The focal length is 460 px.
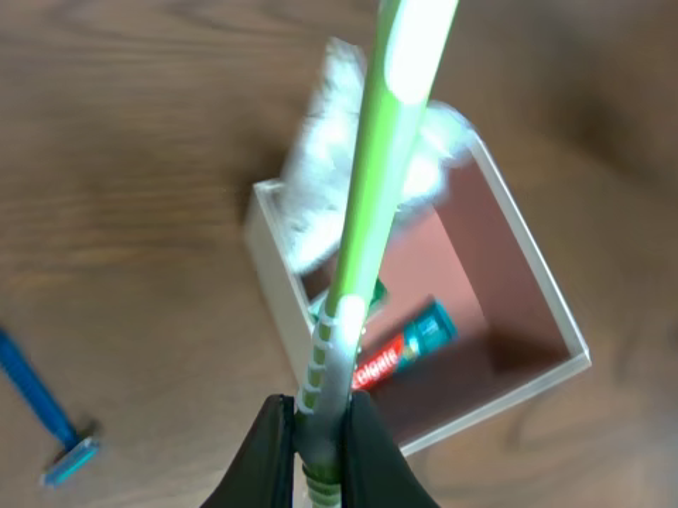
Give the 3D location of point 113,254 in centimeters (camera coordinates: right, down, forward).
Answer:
(-17.8, 0.1, 34.9)

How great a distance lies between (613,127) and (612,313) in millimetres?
242

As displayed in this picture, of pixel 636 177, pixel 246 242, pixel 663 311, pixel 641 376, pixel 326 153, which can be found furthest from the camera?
pixel 636 177

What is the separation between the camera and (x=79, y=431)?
305 millimetres

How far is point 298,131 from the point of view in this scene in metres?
0.438

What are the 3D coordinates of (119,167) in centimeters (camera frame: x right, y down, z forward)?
(-18.5, -7.3, 37.3)

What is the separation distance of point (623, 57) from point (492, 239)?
43.3 centimetres

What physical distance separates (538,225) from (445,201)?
0.134 metres

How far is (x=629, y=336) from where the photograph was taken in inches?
18.79

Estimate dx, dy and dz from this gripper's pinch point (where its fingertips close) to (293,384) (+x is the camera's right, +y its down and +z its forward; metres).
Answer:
(-0.030, 0.069, 0.266)

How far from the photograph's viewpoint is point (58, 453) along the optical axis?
0.973 feet

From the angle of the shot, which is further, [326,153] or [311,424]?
[326,153]

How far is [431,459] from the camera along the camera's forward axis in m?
0.374

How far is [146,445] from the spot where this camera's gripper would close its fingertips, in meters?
0.275

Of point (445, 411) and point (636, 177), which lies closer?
point (445, 411)

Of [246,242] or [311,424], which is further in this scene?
[246,242]

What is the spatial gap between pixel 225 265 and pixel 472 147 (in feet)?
0.719

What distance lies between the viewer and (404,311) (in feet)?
1.334

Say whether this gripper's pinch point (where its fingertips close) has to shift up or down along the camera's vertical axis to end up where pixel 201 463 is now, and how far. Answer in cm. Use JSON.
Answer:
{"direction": "down", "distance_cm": 11.7}

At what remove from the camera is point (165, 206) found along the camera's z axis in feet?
1.227

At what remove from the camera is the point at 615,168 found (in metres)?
0.553

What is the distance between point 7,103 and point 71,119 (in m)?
0.051

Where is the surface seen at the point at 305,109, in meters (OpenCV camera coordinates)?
(-0.033, -0.142, 0.449)

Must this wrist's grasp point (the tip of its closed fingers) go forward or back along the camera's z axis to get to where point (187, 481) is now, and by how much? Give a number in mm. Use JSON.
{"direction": "forward", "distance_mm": 220}

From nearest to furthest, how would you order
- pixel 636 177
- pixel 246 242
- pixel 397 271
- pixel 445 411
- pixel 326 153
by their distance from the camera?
pixel 326 153, pixel 445 411, pixel 246 242, pixel 397 271, pixel 636 177

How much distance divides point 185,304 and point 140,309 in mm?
34

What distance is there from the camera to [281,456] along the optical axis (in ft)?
0.220
